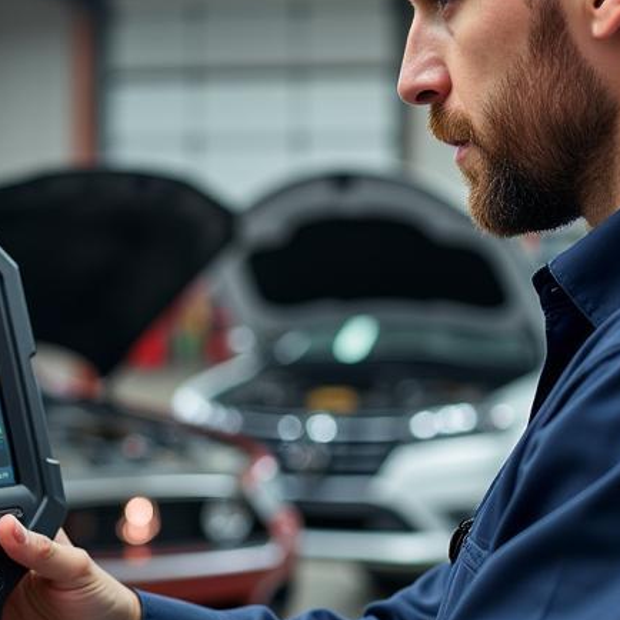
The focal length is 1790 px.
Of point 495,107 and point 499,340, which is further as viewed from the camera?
point 499,340

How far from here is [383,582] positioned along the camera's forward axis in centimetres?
723

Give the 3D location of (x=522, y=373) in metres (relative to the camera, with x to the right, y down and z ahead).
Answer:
(0.85, 0.25, 7.16)

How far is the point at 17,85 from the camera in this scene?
22.0 m

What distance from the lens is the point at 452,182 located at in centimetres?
2080

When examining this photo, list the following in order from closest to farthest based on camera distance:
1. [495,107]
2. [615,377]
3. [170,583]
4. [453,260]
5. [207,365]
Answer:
[615,377]
[495,107]
[170,583]
[453,260]
[207,365]

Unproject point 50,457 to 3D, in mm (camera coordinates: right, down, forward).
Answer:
(-191, 109, 1313)

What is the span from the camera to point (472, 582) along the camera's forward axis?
100 centimetres

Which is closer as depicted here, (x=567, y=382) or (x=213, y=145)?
(x=567, y=382)

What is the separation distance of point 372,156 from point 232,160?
1735mm

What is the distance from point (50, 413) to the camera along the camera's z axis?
6005 mm

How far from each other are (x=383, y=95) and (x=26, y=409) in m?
19.2

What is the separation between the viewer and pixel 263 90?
20.9 m

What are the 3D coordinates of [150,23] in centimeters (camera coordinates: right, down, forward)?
(-188, -337, 2129)

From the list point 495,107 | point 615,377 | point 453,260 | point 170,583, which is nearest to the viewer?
point 615,377

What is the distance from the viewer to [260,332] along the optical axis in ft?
25.2

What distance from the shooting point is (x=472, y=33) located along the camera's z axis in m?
1.19

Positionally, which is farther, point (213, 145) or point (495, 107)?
point (213, 145)

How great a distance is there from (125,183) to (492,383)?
2484 mm

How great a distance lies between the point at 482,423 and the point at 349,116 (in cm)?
1430

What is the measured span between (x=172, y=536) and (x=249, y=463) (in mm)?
420

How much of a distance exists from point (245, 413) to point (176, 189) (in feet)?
6.25

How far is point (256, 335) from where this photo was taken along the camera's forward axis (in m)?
7.68
